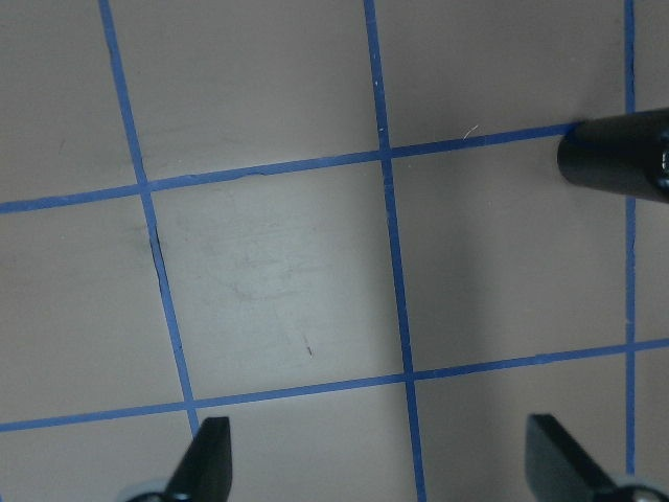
1. So how far is point <401, 350> from point <303, 158>?
A. 228mm
B. 145mm
A
2. Taking 800mm as the threshold, is point <37, 141> beyond it from the camera?
A. Yes
B. No
B
3. Work out how far point <157, 358> is from the camera's viewpoint.
A. 1129mm
B. 2464mm
C. 518mm
C
4. What's the depth of point <303, 158> in this frame?
A. 476mm
B. 821mm
A
5. From point <157, 358>, how far is point <37, 141>?
A. 427mm
B. 247mm
B
6. Estimate how far from the lens point <205, 113> is.
A. 905mm
B. 3417mm
C. 465mm
D. 1758mm
C
7. Checking: how far is point <624, 412> from my camera right now?
A. 539mm
B. 1618mm
C. 2803mm
D. 933mm
A
8. Compute the depth of point <401, 350> in camera coordinates.
A. 520mm
B. 255mm
A
